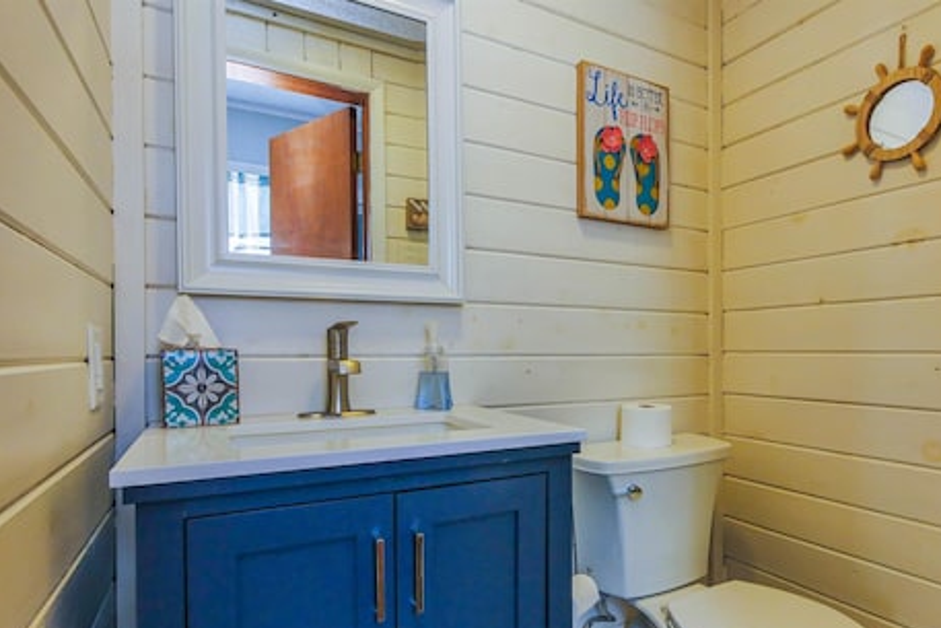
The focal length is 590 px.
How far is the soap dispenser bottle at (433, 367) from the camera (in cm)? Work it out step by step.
Endpoints: (433, 324), (421, 410)
Physical span ≈ 20.8 cm
Span in the image = sqrt((433 - 421)^2 + (410 - 324)^2) = 87 px
Depth = focal length * physical span / span in the image = 590 * 20.8 / 87 = 141.1 cm
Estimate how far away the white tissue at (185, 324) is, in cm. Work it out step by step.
Endpoints: (158, 339), (219, 339)
Physical span ≈ 12.0 cm
Span in the image = 219 - 158 = 61 px
Depth = focal length * physical span / span in the image = 590 * 12.0 / 61 = 116.1 cm
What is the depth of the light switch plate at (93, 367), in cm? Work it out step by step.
Endpoints: (92, 324), (95, 411)
Physical span ≈ 14.2 cm
Span in the image = sqrt((95 - 92)^2 + (411 - 324)^2) = 87 px
Depth = focal length * physical span / span in the image = 590 * 14.2 / 87 = 96.3 cm
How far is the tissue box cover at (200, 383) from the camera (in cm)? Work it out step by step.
Endpoints: (199, 349), (199, 426)
Physical span ≈ 15.1 cm
Span in the image = 426 - 349 = 77 px
Depth = focal length * physical span / span in the image = 590 * 15.1 / 77 = 115.7 cm
